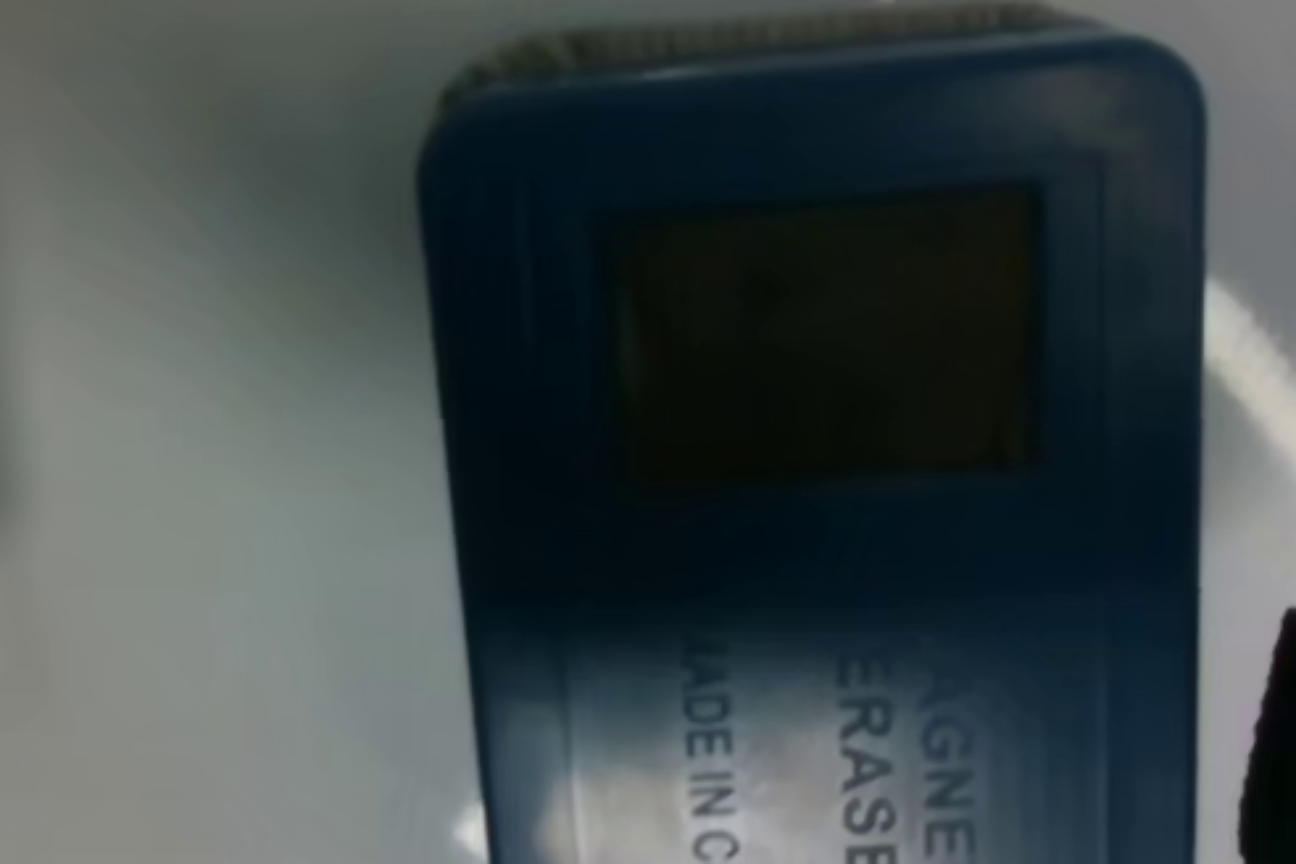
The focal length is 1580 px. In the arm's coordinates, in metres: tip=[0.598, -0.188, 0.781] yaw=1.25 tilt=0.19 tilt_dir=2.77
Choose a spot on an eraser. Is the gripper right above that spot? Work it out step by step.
Eraser: pixel (852, 536)
Where the gripper would land: (591, 587)
Gap right in the image ≈ 0.018 m
Gap up in the image ≈ 0.020 m
Image right, in the arm's axes = (cos(yaw), sin(yaw)) = (cos(1.25), sin(1.25)) = (0.315, 0.949)
Image up, in the arm's axes = (-sin(yaw), cos(yaw)) = (-0.949, 0.315)
Move = gap right * image right + gap up * image up = 0.018 * (0.315, 0.949) + 0.020 * (-0.949, 0.315) = (-0.013, 0.023) m
Goal = tip + move = (0.598, -0.188) + (-0.013, 0.023) = (0.585, -0.165) m
Distance to move = sqrt((-0.013)^2 + 0.023^2) = 0.026 m
Lined up (within 0.02 m)? 0.026 >= 0.02, so no
